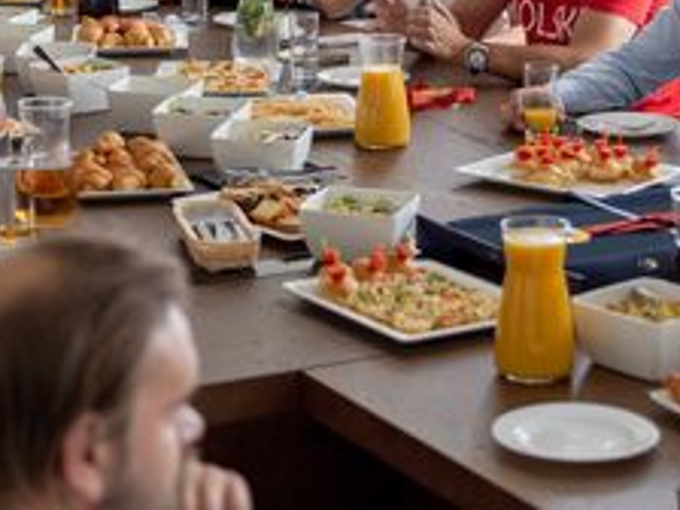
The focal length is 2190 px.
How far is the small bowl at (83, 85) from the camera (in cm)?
414.3
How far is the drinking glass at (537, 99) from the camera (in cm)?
377.4
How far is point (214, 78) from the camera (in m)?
4.21
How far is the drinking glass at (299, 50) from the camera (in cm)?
435.9
